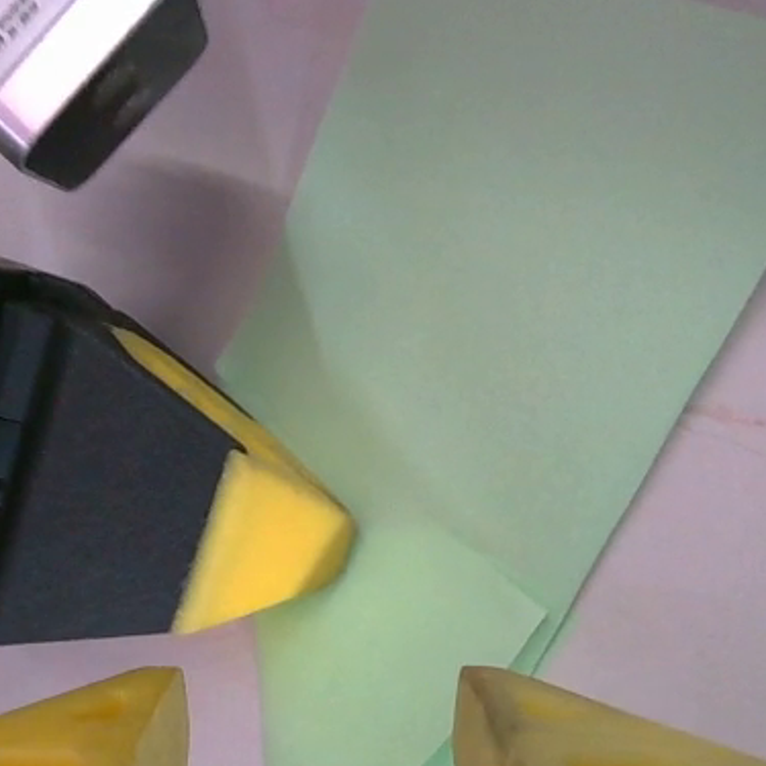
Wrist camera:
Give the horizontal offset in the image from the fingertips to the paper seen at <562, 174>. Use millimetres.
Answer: Right: 45 millimetres
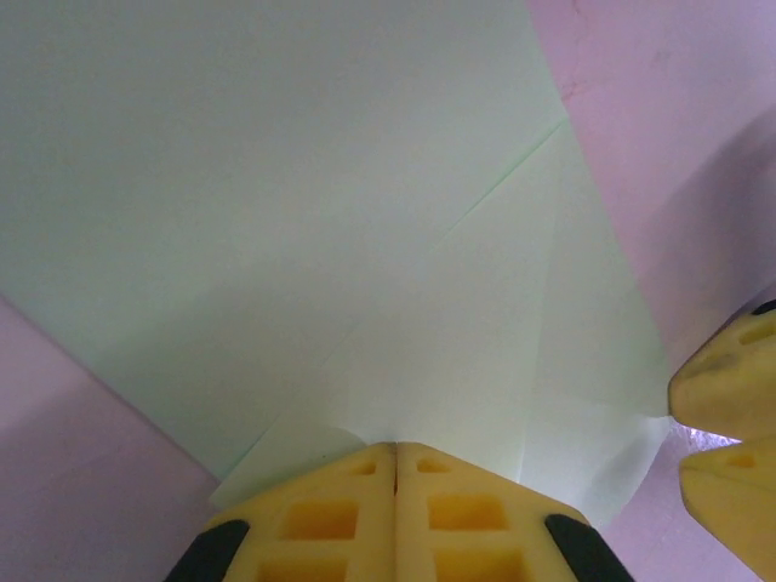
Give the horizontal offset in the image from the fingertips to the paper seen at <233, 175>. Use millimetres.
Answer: Left: 25 millimetres
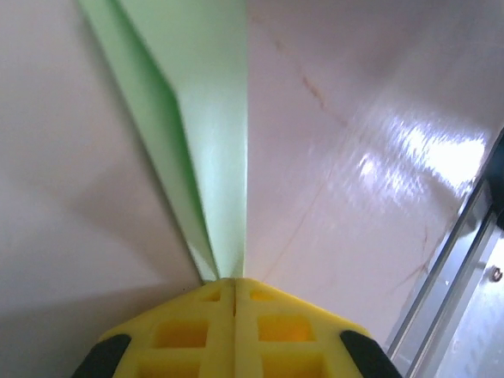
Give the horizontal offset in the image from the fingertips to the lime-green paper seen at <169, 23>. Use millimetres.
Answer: Left: 15 millimetres
